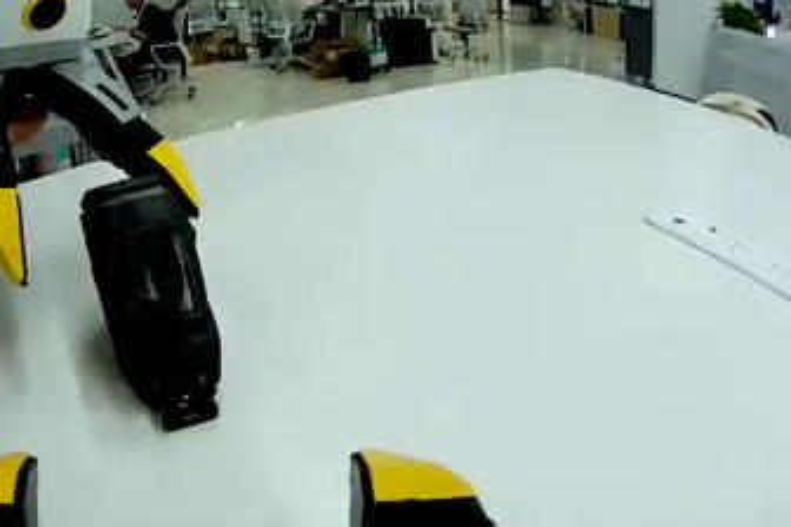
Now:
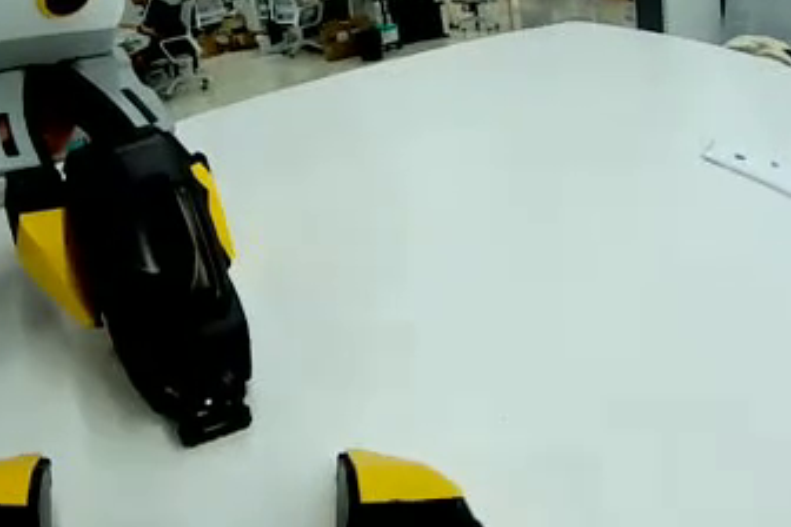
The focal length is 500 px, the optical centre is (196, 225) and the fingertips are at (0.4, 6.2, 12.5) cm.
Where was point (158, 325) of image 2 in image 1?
[152, 336]
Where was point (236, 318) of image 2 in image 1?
[211, 332]
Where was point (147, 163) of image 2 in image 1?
[151, 210]
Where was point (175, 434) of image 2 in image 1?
[158, 419]
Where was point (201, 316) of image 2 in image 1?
[183, 330]
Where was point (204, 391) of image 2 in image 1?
[182, 388]
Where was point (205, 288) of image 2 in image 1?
[189, 310]
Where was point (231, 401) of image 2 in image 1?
[204, 398]
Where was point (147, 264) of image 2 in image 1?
[149, 292]
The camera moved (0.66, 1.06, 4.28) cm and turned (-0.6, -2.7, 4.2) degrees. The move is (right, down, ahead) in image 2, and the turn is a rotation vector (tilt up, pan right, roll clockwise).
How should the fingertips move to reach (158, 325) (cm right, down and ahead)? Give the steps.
Match in image 1: (152, 336)
Lens distortion: small
With the camera's turn undone = (152, 336) rotated by (0.6, 2.7, -4.2) degrees = (184, 332)
Parallax in x = 184 − 158 = 26 px
Pixels from centre = 184 − 196 = -12 px
Depth = (focal length × move right − pixels from centre × move ahead) / parallax = (500 × 0.66 − (-12) × 4.28) / 26 = (330 − (-51.36)) / 26 = 381.36 / 26 = 14.7 cm
Right of the camera = (x − centre x) × depth / focal length = (158 − 196) × 14.7 / 500 = -1.1 cm
Down from the camera = (y − centre y) × depth / focal length = (325 − 225) × 14.7 / 500 = 2.9 cm
Offset = (right, down, depth) − fingertips = (-1.1, 2.9, 14.7) − (0.4, 6.2, 12.5) = (-1.5, -3.3, 2.2) cm
Would closing now pinch that exact spot? no
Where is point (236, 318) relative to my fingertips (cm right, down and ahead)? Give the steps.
Match in image 1: (211, 332)
Lens distortion: small
With the camera's turn undone = (211, 332) rotated by (0.6, 2.7, -4.2) degrees = (242, 325)
Parallax in y = 325 − 318 = 7 px, too small to triangulate
Depth by eye ≈ 15.5 cm
Right of the camera = (x − centre x) × depth / focal length = (236 − 196) × 15.5 / 500 = 1.2 cm
Down from the camera = (y − centre y) × depth / focal length = (318 − 225) × 15.5 / 500 = 2.9 cm
Offset = (right, down, depth) − fingertips = (1.2, 2.9, 15.5) − (0.4, 6.2, 12.5) = (0.8, -3.3, 3.0) cm
Would closing now pinch that exact spot? no
